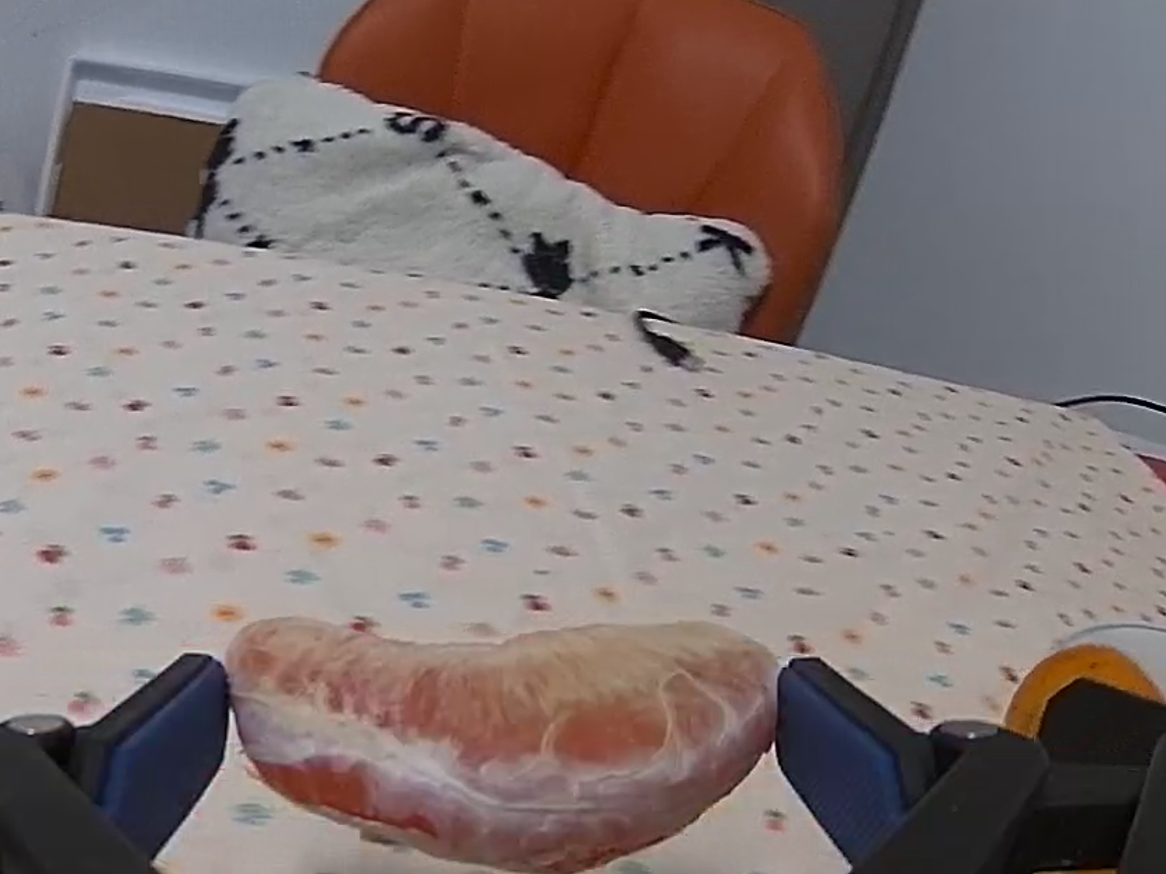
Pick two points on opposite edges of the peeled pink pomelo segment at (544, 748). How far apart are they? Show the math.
Physical size ≈ 7.1 cm
Endpoints: (242, 745), (768, 751)
Size in pixels = √((768 - 242)² + (751 - 745)²) = 526 px
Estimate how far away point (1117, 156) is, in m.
1.17
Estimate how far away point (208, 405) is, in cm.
35.5
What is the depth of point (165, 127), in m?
1.47
